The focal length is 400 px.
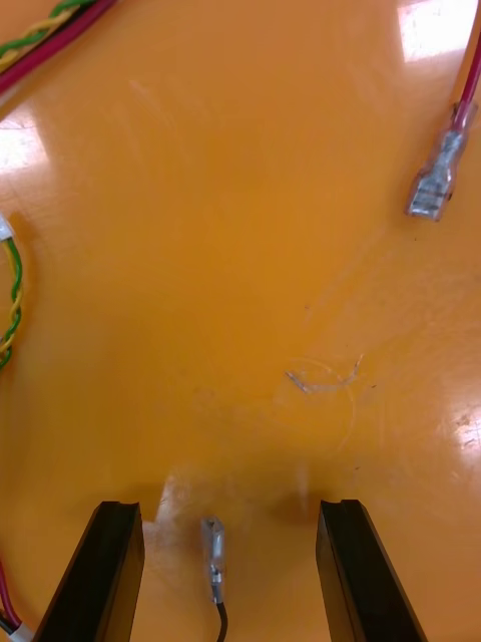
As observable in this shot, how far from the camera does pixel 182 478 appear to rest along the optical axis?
10.3cm

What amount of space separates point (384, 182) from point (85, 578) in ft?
0.33

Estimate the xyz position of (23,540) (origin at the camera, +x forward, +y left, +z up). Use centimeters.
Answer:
(10.9, 5.8, -6.1)

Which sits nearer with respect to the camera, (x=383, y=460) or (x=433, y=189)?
(x=433, y=189)

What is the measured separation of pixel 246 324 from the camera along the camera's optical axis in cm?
9.1

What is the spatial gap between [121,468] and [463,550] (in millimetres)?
98

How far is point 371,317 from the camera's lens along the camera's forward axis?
9.1 centimetres

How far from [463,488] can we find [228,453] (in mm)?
63

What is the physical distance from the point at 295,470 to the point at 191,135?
83 millimetres

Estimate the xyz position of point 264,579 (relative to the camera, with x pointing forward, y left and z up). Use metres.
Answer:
(0.113, -0.009, -0.075)

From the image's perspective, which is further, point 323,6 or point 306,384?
point 306,384

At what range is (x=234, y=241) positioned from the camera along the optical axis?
3.37 inches

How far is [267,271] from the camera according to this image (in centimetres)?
8.8

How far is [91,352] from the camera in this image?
93mm

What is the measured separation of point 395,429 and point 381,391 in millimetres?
12

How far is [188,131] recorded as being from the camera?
0.260ft

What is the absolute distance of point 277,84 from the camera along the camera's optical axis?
7.7 cm

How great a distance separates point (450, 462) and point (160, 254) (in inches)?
3.54

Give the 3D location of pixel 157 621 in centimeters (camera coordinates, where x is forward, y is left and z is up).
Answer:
(11.8, 2.2, -9.1)

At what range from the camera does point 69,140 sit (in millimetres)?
80
